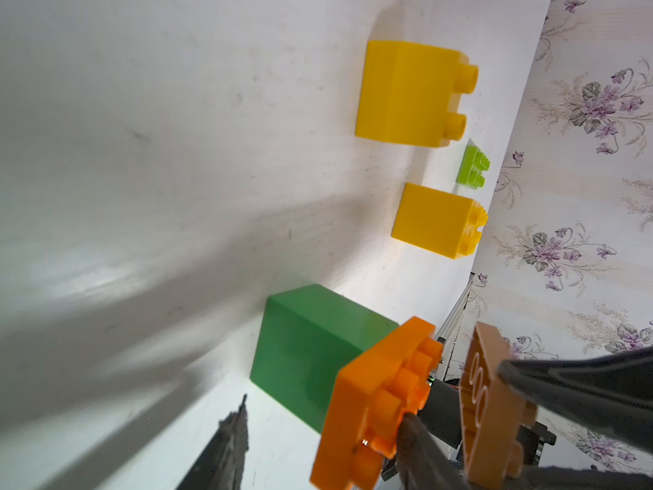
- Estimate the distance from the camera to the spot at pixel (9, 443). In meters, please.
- 0.061 metres.
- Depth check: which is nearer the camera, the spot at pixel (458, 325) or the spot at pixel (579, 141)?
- The spot at pixel (579, 141).
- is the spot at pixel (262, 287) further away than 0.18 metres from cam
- Nope.
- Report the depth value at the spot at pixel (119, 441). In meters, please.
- 0.081 metres.
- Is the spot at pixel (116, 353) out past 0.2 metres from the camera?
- Nope.
